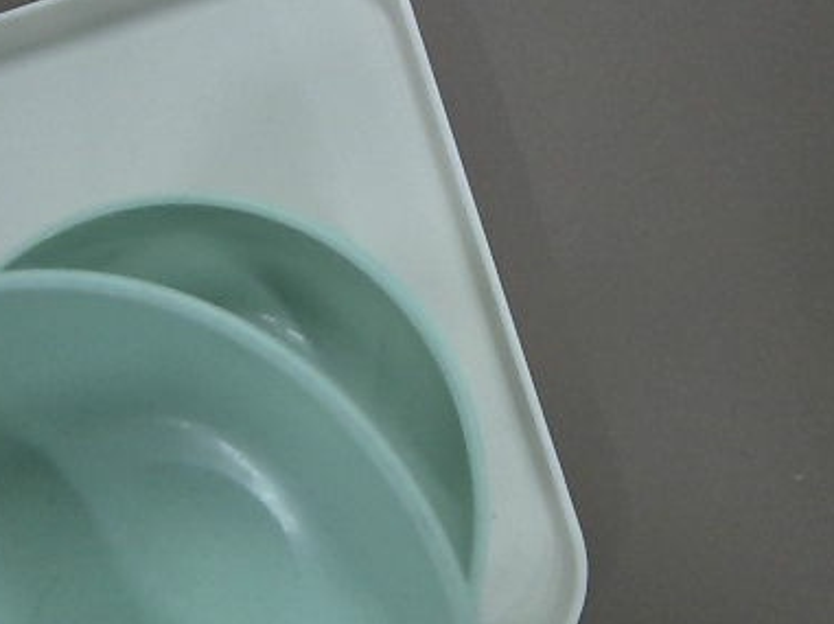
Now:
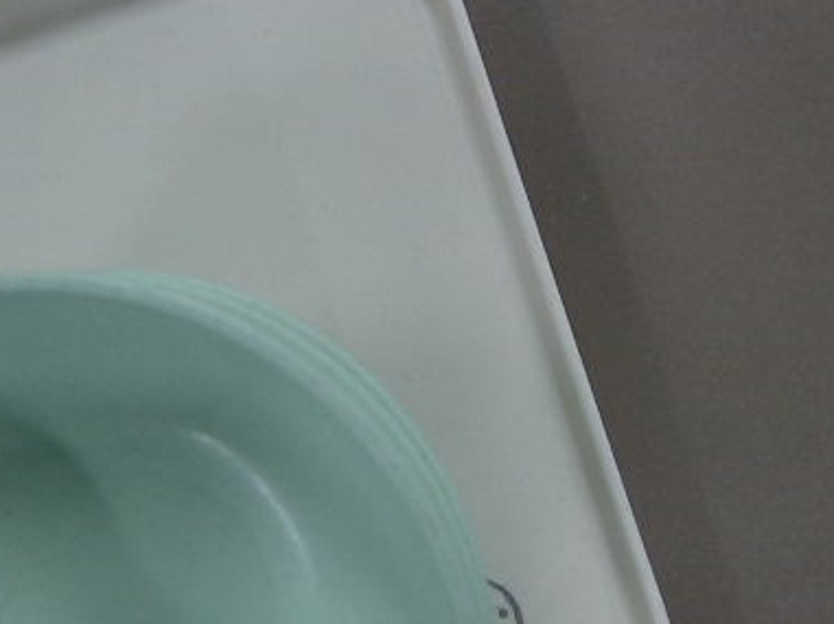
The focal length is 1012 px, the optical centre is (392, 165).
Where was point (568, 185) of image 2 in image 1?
[496, 158]
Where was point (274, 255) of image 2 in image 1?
[266, 213]
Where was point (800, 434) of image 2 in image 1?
[671, 349]
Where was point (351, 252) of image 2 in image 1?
[327, 211]
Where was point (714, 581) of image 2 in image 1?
[606, 462]
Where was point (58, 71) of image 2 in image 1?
[92, 67]
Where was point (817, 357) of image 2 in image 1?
[685, 291]
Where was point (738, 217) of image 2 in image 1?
[627, 183]
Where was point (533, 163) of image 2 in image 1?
[469, 141]
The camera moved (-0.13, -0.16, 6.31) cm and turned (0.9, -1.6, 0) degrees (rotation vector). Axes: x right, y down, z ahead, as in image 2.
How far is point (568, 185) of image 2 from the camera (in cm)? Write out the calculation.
Match in image 1: (496, 158)
Lens distortion: small
With the camera's turn undone = (496, 158) rotated by (-0.9, 1.6, 0) degrees = (525, 174)
Parallax in x = 525 - 568 = -43 px
Pixels from centre = 525 - 392 = 133 px
Depth = (focal length * move right - pixels from centre * move ahead) / parallax = (1012 * (-0.13) - 133 * 6.31) / (-43) = (-131.56 - 839.23) / (-43) = -970.79 / (-43) = 22.6 cm
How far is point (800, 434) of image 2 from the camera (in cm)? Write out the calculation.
Match in image 1: (671, 349)
Lens distortion: small
With the camera's turn undone = (671, 349) rotated by (-0.9, 1.6, 0) degrees = (703, 367)
Parallax in x = 703 - 800 = -97 px
Pixels from centre = 703 - 392 = 311 px
Depth = (focal length * move right - pixels from centre * move ahead) / parallax = (1012 * (-0.13) - 311 * 6.31) / (-97) = (-131.56 - 1962.41) / (-97) = -2093.97 / (-97) = 21.6 cm
